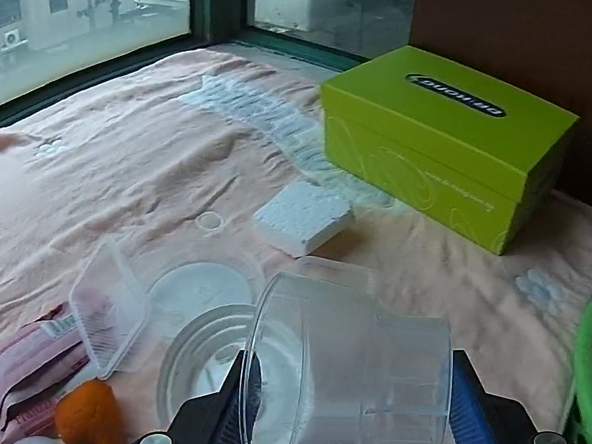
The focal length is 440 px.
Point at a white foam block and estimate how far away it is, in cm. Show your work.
Position in the image: (303, 218)
Edges: (273, 245), (335, 191)
Size in pixels = √((335 - 273)² + (245 - 191)²) = 82 px
True size ≈ 6.7 cm
Depth = focal length · true size / size in pixels = 440 · 6.7 / 82 = 36.0 cm
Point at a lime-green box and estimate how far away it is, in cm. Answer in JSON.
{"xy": [443, 143], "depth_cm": 33.2}
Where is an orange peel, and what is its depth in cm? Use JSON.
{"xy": [88, 415], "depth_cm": 20.1}
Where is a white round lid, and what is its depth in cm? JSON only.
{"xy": [199, 358], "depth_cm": 23.9}
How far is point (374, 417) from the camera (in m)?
0.102
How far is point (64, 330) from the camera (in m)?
0.243
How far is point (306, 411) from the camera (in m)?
0.099
